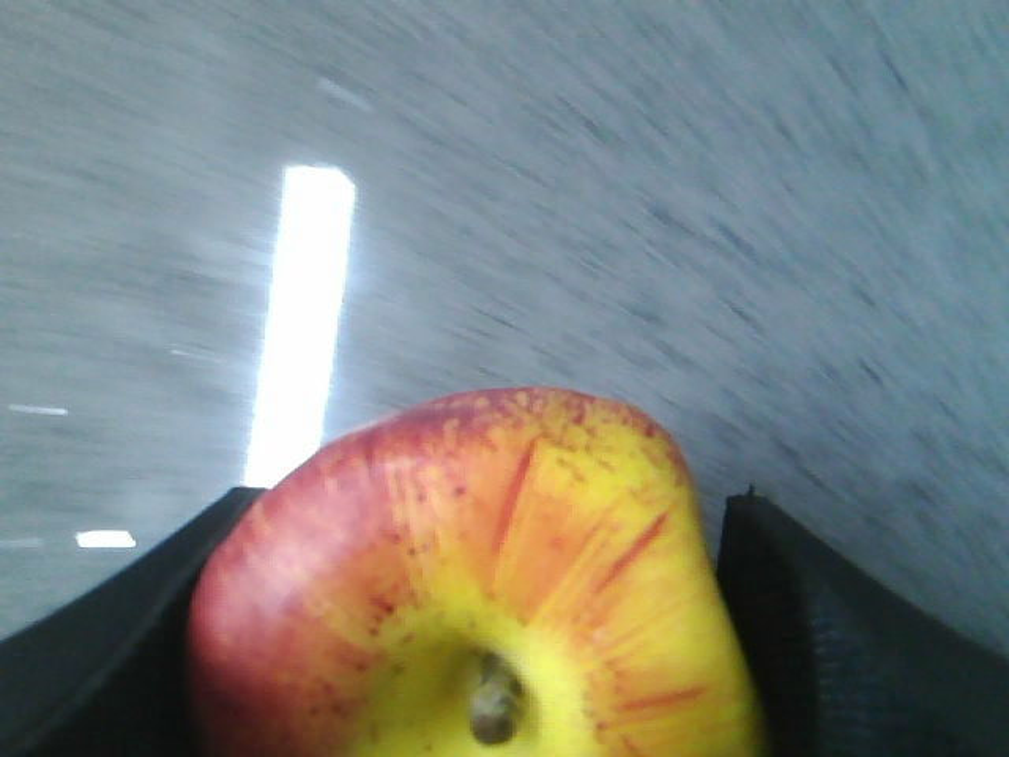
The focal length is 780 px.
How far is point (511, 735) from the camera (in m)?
0.08
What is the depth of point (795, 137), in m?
0.18
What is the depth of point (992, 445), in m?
0.17
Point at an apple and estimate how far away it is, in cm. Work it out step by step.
Pixel: (481, 576)
Edge pixels: (202, 572), (713, 572)
Size in the image = 713 − 202 = 511 px
Real size ≈ 5.5 cm
Distance from the camera = focal length × real size ÷ size in the image = 780 × 5.5 ÷ 511 = 8.4 cm
